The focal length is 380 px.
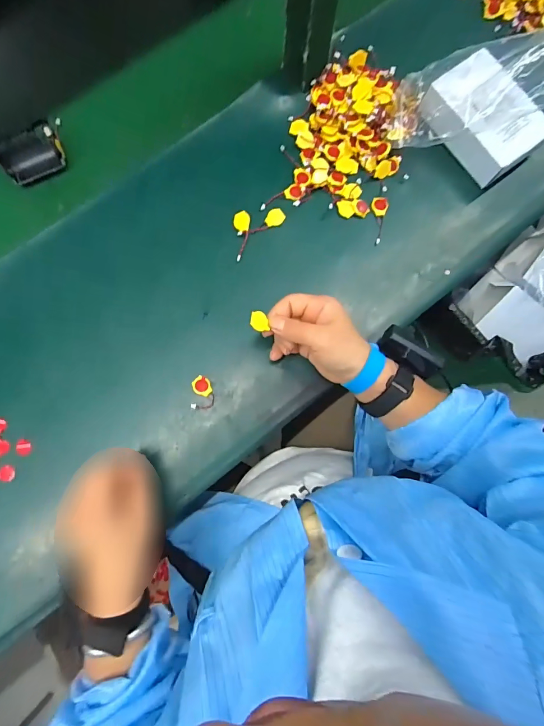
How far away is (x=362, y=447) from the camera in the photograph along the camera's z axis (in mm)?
518

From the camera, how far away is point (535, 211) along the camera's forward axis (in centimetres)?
50.6

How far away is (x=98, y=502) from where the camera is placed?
0.338 meters

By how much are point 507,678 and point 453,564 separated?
0.233ft

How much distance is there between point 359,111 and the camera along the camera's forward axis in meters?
0.478

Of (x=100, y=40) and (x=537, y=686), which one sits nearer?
(x=537, y=686)

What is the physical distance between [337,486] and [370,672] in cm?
16.4

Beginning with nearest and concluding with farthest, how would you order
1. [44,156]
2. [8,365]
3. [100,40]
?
1. [8,365]
2. [44,156]
3. [100,40]

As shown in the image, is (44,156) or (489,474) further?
(44,156)

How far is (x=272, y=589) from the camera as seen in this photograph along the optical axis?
0.275m

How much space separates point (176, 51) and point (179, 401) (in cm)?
44.4

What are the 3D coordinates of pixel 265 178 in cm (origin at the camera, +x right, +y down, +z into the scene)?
(-0.8, -23.0, 48.2)

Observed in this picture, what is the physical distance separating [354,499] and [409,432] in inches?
4.03

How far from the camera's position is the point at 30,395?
16.57 inches

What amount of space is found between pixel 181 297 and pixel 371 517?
31.3 centimetres

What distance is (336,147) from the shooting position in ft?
1.584

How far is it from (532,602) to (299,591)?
14.3cm

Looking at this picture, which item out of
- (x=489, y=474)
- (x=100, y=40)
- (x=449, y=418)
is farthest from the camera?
(x=100, y=40)

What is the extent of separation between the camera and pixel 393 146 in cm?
47.5

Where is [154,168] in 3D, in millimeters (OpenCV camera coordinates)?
(-143, -236, 469)

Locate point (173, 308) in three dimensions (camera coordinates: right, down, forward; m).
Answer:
(-0.116, -0.063, 0.446)

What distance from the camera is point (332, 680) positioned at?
0.706 ft

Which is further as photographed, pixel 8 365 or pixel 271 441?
pixel 271 441
